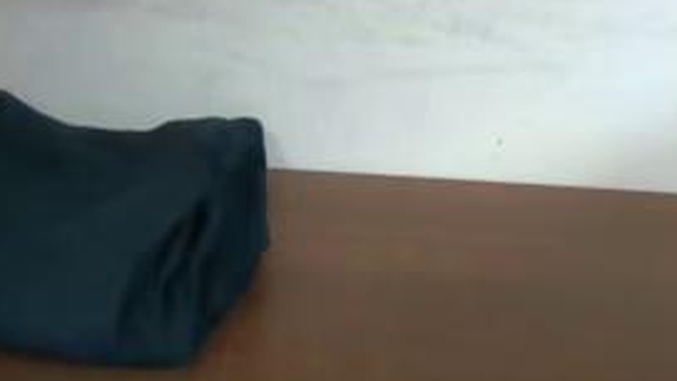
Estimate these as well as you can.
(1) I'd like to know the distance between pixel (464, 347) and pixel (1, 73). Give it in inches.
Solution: 15.9
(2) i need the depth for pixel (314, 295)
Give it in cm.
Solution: 46.7
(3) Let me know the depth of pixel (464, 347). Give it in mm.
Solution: 428
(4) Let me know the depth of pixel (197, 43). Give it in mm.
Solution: 599
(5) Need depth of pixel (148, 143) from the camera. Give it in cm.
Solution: 55.3
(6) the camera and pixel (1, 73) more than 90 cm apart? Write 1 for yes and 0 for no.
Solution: 0
